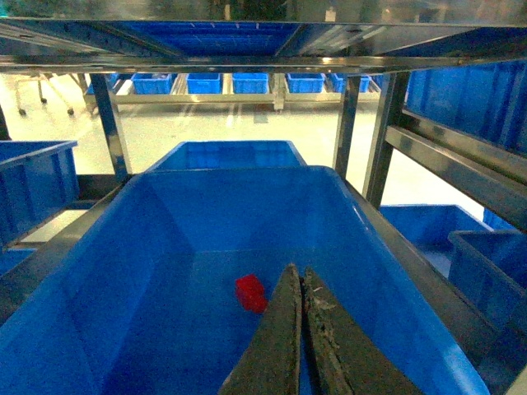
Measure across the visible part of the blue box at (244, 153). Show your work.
Actual span ≈ 33.0 cm
Endpoints: (164, 156), (297, 152)
Span in pixels = √((297 − 164)² + (156 − 152)²) = 133 px
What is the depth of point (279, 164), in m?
0.992
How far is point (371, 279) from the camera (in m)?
0.350
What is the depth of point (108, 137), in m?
0.912
